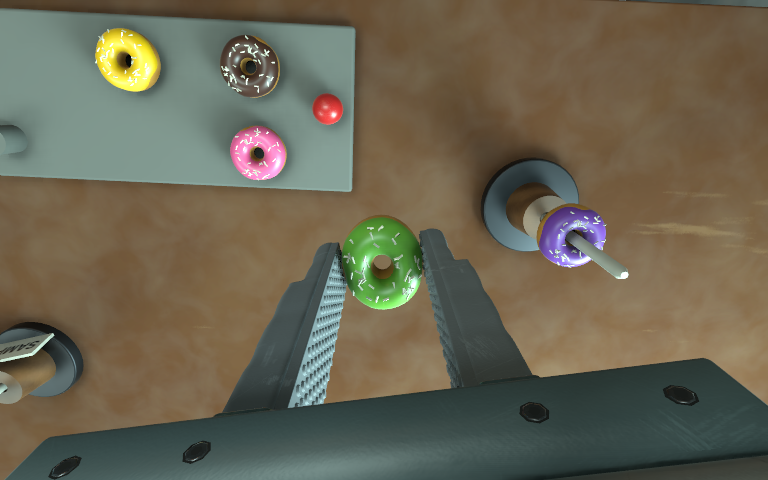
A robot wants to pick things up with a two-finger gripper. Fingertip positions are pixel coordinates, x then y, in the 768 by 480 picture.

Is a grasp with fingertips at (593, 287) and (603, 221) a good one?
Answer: Yes

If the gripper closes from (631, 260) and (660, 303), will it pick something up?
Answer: No

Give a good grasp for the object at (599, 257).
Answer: [[579, 272], [612, 236]]

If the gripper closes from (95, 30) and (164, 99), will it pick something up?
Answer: Yes

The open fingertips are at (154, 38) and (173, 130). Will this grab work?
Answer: No

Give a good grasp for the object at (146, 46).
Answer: [[132, 16], [136, 103]]

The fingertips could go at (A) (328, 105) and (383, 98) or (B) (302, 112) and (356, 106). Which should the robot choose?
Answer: B

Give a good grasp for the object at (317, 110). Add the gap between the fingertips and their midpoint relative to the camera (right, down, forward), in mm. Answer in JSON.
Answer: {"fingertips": [[324, 80], [333, 135]], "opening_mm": 45, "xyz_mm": [-47, -113, 346]}

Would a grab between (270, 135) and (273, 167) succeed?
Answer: No

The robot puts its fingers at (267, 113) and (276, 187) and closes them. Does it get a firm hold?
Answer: Yes

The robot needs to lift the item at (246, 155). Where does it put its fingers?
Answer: [[243, 114], [278, 187]]

